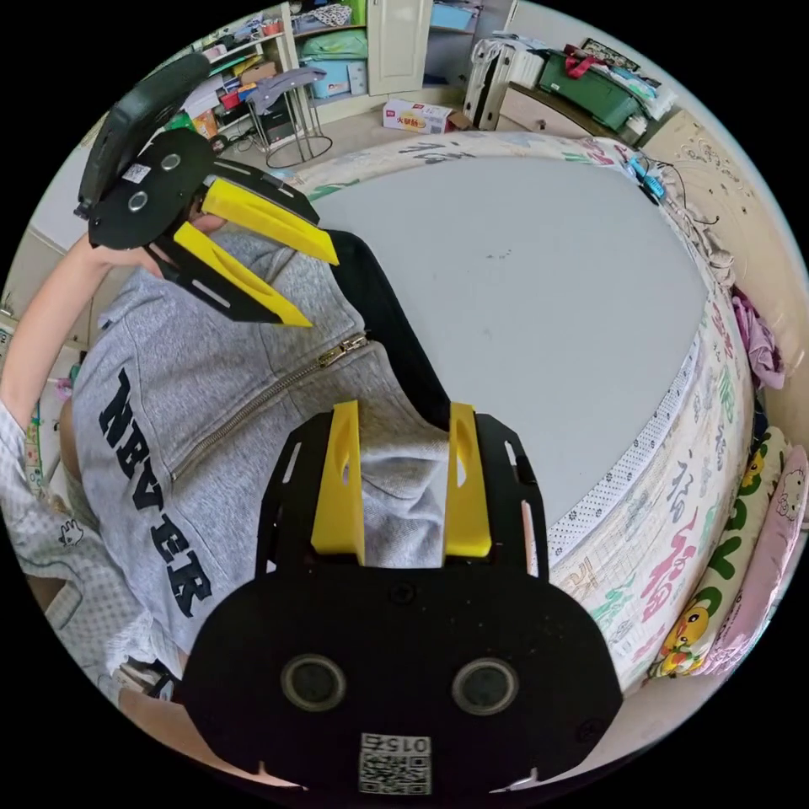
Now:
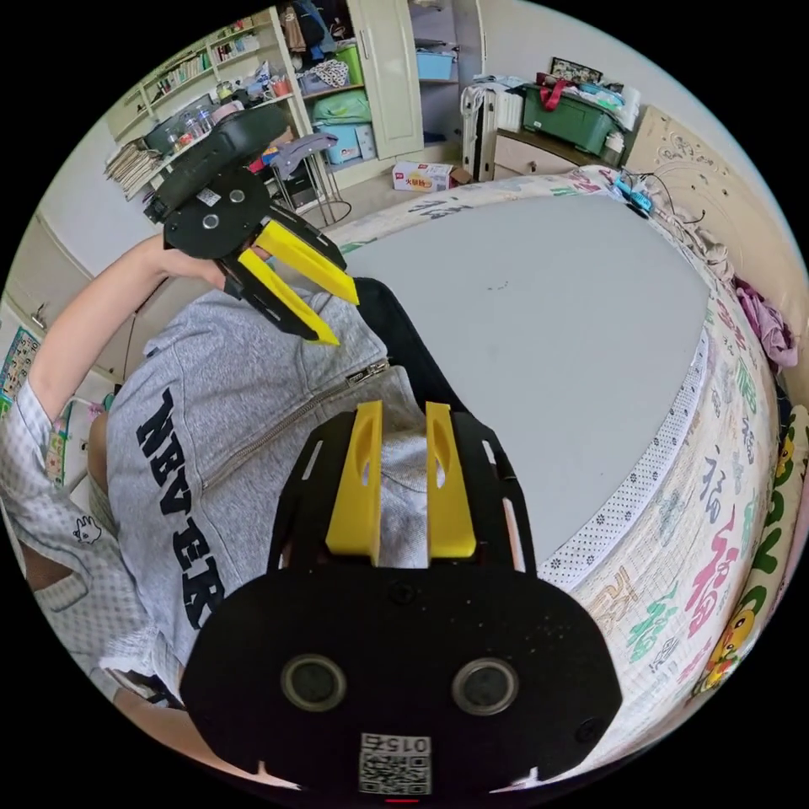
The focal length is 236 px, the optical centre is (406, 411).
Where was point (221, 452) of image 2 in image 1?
[184, 442]
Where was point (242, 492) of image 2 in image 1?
[211, 488]
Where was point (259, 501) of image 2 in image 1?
[230, 497]
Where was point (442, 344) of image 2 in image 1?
[429, 318]
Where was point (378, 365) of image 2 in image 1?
[354, 340]
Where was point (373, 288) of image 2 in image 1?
[348, 244]
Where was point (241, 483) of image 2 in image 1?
[209, 479]
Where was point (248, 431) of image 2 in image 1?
[209, 418]
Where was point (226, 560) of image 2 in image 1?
[206, 554]
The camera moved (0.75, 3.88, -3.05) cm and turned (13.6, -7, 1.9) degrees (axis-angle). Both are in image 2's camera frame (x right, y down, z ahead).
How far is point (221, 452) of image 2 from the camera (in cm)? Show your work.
In image 1: (184, 442)
Lens distortion: too large to triangulate
Depth ≈ 23.4 cm
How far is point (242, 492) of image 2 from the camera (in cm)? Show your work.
In image 1: (211, 488)
Lens distortion: too large to triangulate
Depth ≈ 21.2 cm
